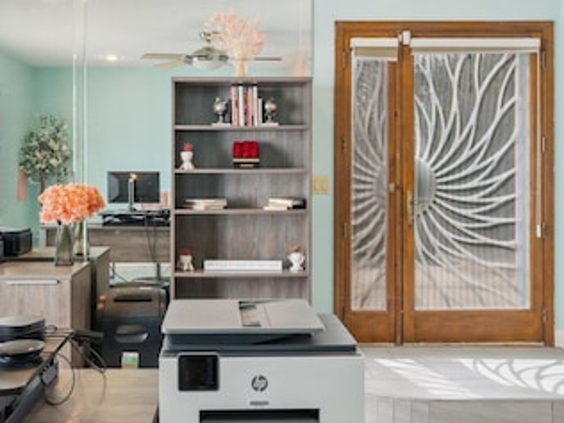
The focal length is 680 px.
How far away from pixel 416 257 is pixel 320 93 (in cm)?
119

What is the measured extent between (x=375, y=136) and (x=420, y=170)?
1.16 feet

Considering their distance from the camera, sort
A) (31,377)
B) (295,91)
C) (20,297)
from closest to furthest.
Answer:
(31,377)
(20,297)
(295,91)

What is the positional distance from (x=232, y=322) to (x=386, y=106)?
2.91 meters

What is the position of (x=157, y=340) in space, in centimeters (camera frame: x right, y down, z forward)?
(-74, 76, 399)

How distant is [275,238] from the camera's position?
14.1ft

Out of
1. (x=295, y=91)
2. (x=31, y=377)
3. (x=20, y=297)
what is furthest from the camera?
(x=295, y=91)

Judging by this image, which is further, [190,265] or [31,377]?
[190,265]

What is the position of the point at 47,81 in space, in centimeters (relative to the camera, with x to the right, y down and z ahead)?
(-151, -84, 421)

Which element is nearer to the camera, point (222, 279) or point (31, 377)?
point (31, 377)

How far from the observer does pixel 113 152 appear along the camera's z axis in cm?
421

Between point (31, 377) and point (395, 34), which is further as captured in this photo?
point (395, 34)

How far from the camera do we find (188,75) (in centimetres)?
409

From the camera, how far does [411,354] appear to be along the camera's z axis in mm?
4168

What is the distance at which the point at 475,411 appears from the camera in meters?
3.45

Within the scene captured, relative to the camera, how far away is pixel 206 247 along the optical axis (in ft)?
14.0

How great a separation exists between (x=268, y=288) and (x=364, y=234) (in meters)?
0.69

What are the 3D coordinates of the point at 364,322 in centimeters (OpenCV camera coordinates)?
(51, 69, 432)

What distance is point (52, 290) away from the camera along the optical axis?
11.7 ft

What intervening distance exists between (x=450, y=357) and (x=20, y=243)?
267 centimetres

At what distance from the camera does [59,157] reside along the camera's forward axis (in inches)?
166

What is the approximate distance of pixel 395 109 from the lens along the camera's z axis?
4277mm

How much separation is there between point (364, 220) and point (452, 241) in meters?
0.57
